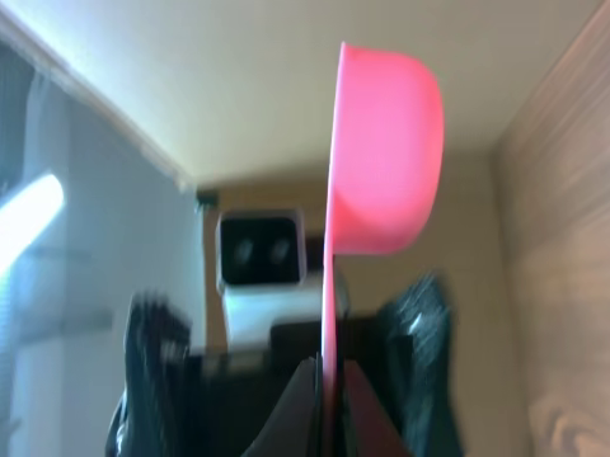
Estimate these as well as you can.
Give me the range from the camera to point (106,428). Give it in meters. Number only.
2.172

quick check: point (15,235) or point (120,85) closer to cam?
point (120,85)

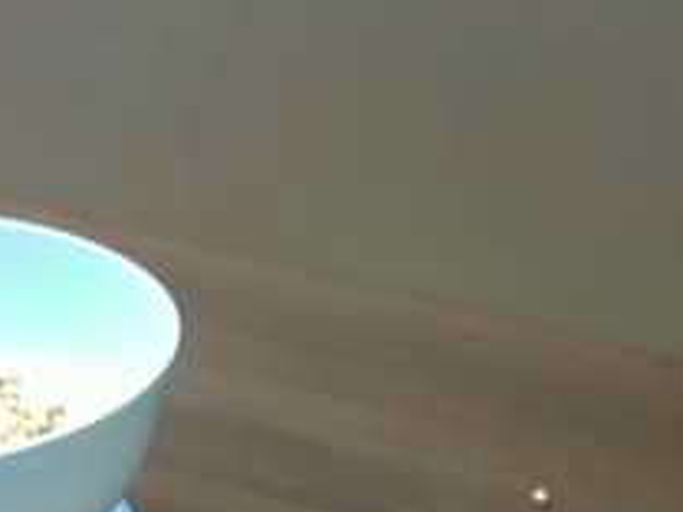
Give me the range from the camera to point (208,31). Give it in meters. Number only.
0.636

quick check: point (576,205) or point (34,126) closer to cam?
point (576,205)

